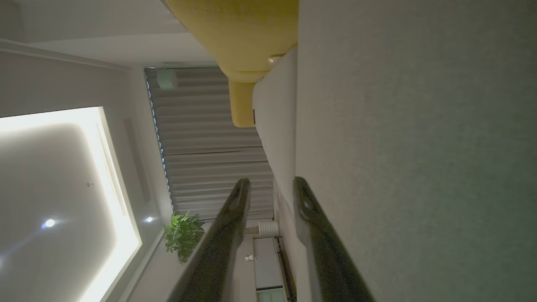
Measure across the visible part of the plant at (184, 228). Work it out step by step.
Actual size ≈ 71.5 cm
Opposite edges: (170, 252), (193, 216)
Size in pixels = √((193 − 170)² + (252 − 216)²) = 43 px
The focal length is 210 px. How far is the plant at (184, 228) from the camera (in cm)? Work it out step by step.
Distance from the camera = focal length × actual size ÷ size in pixels = 210 × 71.5 ÷ 43 = 349.2 cm
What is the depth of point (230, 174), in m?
4.168
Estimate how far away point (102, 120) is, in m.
2.611
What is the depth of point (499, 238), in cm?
8.8
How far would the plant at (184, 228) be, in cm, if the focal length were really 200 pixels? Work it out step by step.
Distance from the camera = focal length × actual size ÷ size in pixels = 200 × 71.5 ÷ 43 = 332.6 cm
